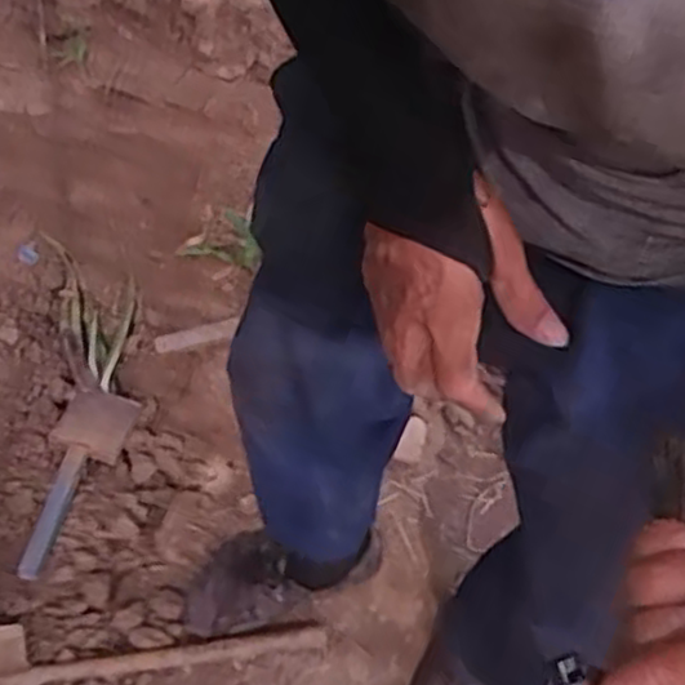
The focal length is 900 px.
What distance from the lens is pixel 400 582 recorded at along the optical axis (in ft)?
3.855

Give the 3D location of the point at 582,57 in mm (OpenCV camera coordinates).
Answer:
(80, -96, 302)

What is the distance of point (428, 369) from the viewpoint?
50.1 centimetres

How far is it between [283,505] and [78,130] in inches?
32.97

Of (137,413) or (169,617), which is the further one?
(137,413)

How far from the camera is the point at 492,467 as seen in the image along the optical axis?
1.207m

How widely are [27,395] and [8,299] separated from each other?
187 millimetres

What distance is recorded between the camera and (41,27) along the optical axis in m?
1.439

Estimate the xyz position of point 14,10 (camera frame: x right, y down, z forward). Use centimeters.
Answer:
(-53.1, -53.7, 142.3)

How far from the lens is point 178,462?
1241 millimetres

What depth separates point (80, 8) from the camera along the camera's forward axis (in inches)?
56.47

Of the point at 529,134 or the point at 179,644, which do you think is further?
the point at 179,644

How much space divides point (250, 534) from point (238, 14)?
0.821 meters

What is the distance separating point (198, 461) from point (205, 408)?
78 mm

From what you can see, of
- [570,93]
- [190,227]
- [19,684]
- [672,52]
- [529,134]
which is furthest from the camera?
[190,227]

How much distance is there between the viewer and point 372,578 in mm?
1162

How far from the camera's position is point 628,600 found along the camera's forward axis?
33.2 cm

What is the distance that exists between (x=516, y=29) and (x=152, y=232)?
1.212 metres

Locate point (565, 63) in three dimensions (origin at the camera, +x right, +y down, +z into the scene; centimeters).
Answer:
(7.8, -9.7, 31.5)

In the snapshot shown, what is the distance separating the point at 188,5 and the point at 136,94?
6.79 inches

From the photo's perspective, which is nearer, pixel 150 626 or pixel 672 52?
pixel 672 52

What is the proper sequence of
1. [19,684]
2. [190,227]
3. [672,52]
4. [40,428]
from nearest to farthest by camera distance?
1. [672,52]
2. [19,684]
3. [40,428]
4. [190,227]

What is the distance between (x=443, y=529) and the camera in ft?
3.906
